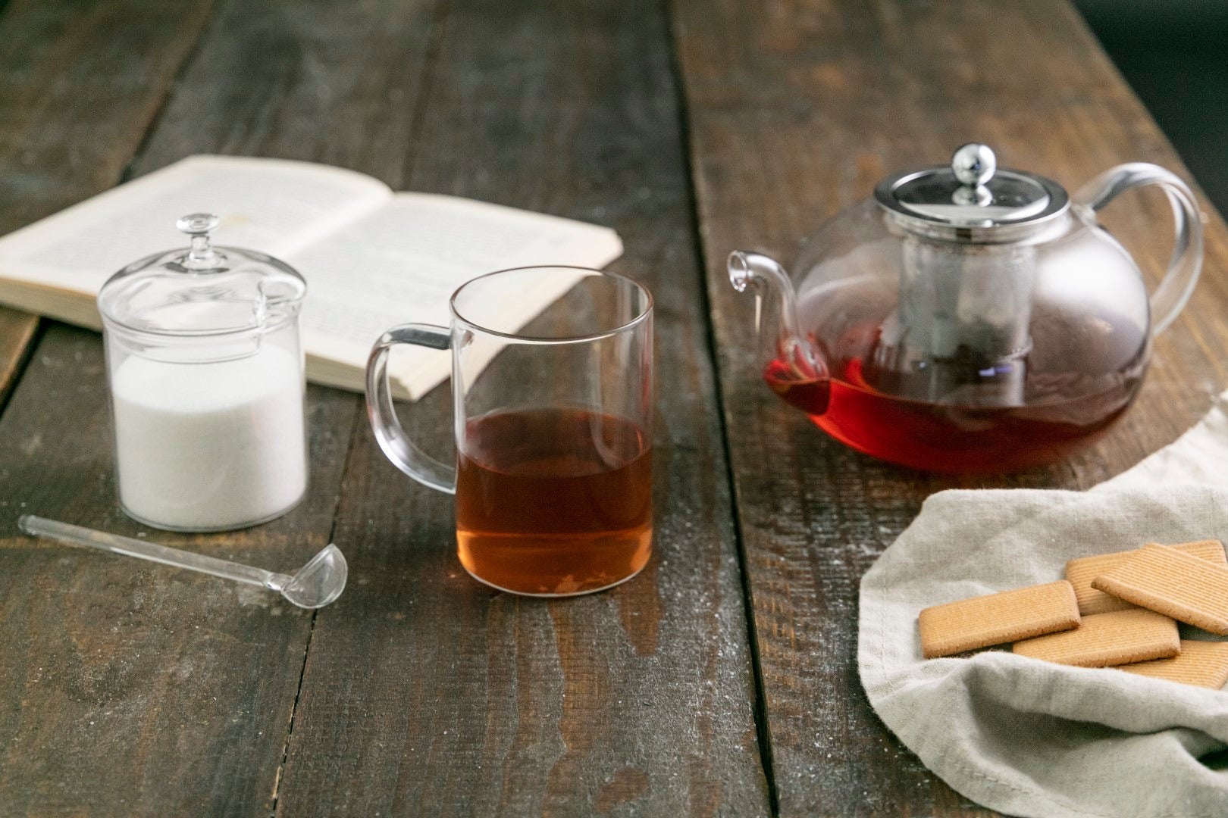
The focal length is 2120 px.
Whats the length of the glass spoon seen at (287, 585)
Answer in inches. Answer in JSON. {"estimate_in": 5.3}
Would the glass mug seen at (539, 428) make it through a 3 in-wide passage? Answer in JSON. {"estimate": false}
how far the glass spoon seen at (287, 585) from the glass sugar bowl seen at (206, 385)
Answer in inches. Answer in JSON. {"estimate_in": 3.6}
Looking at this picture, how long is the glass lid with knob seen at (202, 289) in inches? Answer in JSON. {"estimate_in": 3.4}
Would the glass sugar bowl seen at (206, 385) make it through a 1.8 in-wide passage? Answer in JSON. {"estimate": false}
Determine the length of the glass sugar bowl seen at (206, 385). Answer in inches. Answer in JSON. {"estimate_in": 5.2}
